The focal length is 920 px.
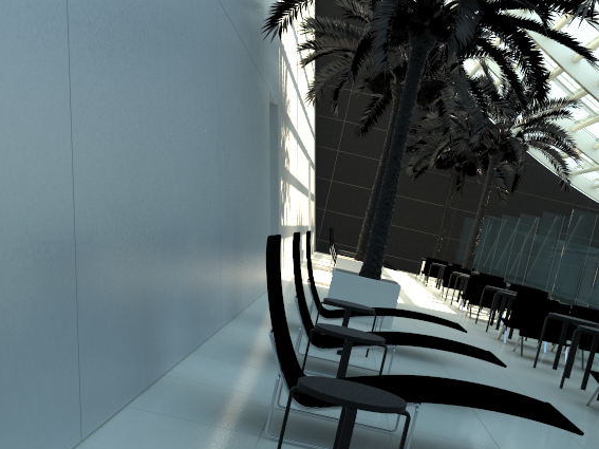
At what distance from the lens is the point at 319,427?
585 centimetres

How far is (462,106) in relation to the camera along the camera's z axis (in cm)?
2564

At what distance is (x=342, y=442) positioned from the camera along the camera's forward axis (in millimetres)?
4207

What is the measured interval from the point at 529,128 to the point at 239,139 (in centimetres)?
1726

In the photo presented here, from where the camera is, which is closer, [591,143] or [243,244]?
[243,244]

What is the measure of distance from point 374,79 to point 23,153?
1591cm

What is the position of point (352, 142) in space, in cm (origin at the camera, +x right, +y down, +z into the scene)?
(218, -332, 3836)

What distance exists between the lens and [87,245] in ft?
15.2

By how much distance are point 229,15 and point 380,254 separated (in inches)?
182

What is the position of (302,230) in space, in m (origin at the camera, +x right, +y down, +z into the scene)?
(0.10, 0.21, 27.25)

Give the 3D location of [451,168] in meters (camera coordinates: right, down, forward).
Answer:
(5.75, -2.08, 35.03)

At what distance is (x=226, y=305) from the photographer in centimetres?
989

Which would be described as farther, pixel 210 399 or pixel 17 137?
pixel 210 399

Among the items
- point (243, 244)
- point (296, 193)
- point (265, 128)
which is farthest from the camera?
point (296, 193)

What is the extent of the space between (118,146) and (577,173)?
33.5 m

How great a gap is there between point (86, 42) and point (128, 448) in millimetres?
2008

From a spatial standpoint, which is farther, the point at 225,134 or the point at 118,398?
the point at 225,134

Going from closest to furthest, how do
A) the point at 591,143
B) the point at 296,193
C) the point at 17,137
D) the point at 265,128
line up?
the point at 17,137, the point at 265,128, the point at 296,193, the point at 591,143

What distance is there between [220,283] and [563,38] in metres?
7.12

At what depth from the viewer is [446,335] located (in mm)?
14098

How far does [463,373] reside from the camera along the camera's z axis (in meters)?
10.0

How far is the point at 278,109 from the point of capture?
697 inches

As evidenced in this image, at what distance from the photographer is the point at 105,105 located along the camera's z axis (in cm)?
505
